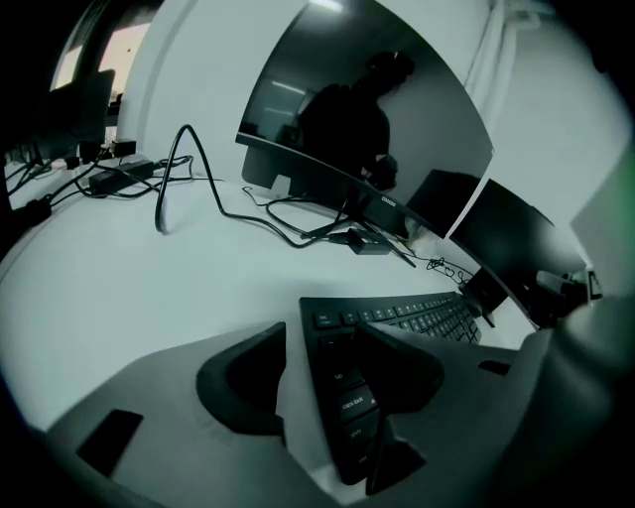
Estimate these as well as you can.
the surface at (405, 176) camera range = 0.27 metres.
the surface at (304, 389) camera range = 0.09 metres.
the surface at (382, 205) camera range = 0.40 metres.
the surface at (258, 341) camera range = 0.06 metres.
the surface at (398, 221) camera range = 0.47 metres.
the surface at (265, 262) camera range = 0.17 metres.
